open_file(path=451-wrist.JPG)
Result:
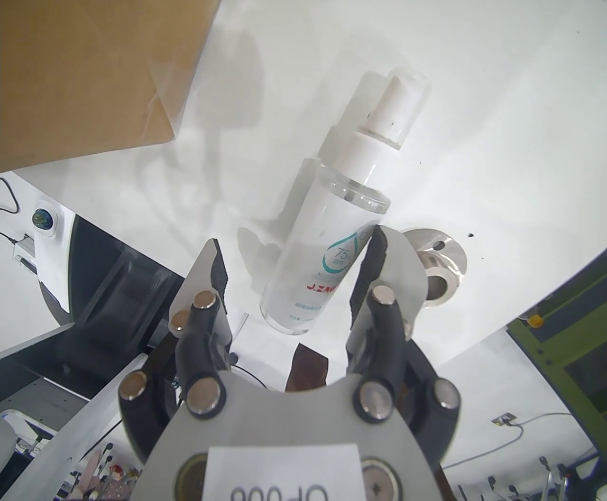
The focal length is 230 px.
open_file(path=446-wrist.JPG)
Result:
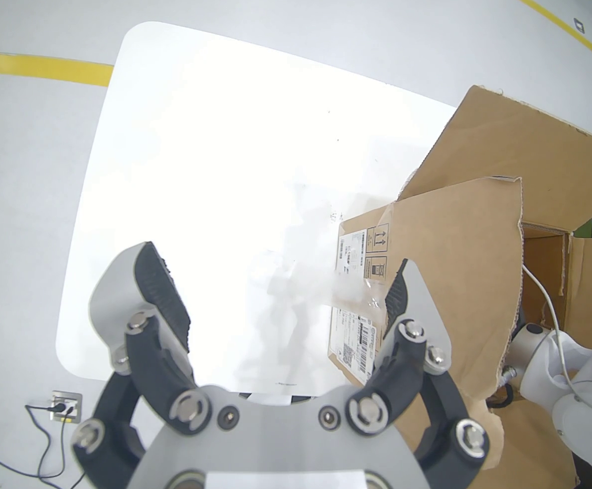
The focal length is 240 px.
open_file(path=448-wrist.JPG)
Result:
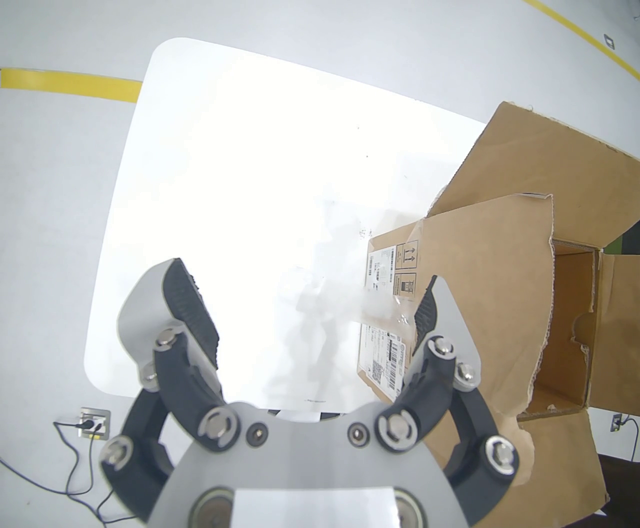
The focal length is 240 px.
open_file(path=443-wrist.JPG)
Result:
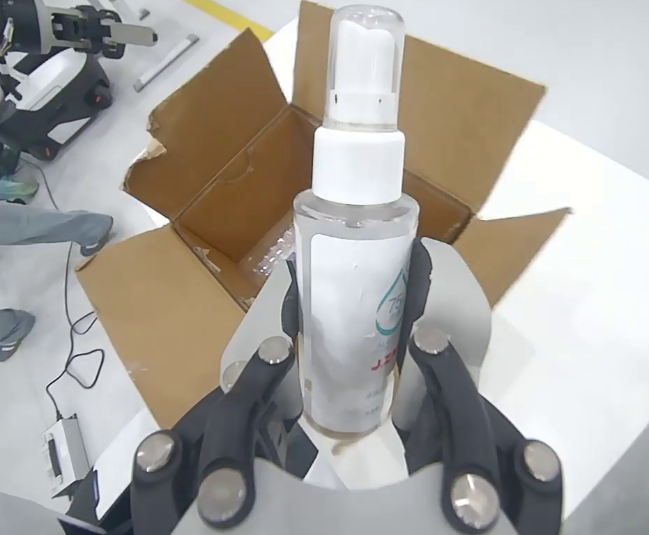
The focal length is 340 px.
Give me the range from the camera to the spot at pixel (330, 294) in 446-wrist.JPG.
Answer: 42.0 cm
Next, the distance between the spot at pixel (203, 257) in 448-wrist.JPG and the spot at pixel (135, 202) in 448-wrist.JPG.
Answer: 13.4 cm
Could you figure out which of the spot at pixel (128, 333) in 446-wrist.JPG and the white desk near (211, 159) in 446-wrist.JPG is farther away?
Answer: the white desk near (211, 159) in 446-wrist.JPG
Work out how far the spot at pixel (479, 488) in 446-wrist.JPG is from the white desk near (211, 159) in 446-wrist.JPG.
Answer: 54.1 cm
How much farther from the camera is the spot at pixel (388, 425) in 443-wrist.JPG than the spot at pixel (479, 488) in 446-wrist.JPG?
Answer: 20.9 cm
